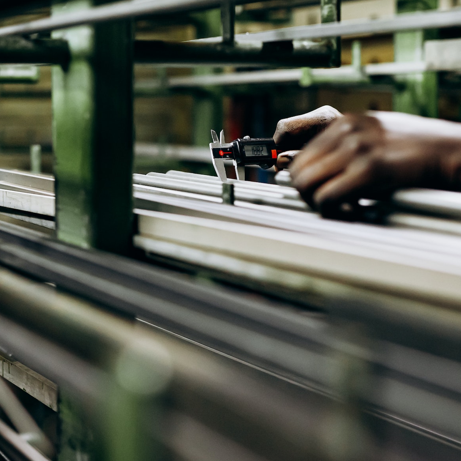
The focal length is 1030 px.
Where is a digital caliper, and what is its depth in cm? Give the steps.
Position in the image: (242, 154)
Edges: (211, 154), (276, 152)
Apparent size = √((276 - 211)² + (154 - 152)²) = 65 px
True size ≈ 9.3 cm
Distance = focal length × true size / apparent size = 1030 × 9.3 / 65 = 147.4 cm
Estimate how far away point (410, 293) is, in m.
0.90
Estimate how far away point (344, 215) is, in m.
1.10
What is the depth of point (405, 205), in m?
1.06
